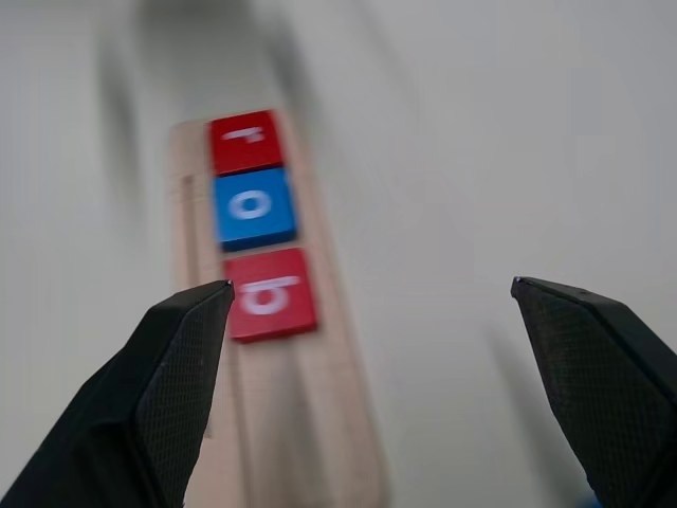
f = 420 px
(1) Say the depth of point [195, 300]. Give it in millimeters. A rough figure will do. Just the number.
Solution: 82
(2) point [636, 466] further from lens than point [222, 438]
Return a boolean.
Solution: false
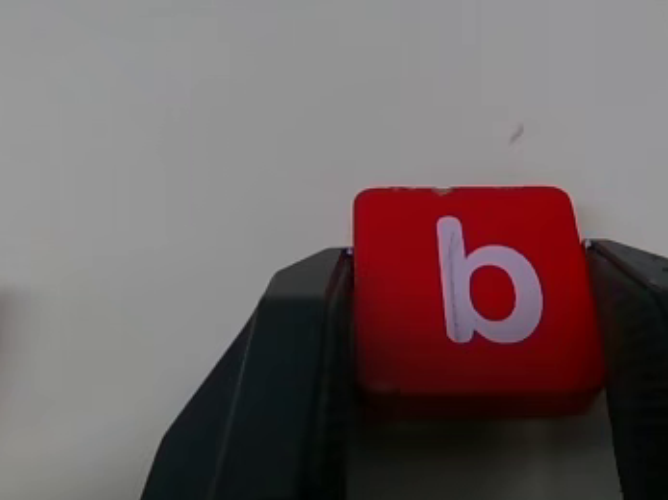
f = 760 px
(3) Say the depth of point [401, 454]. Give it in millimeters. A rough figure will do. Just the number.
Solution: 102
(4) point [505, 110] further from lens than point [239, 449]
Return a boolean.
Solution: true
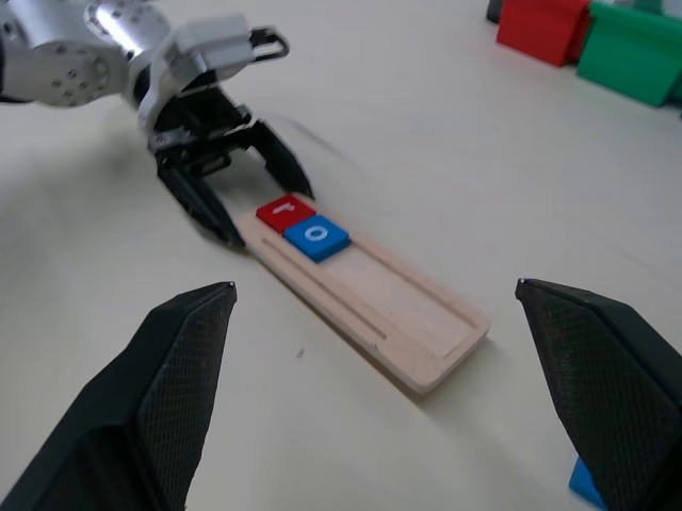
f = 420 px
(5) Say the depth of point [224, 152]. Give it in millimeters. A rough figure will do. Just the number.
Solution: 316
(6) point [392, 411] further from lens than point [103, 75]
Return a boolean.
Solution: false
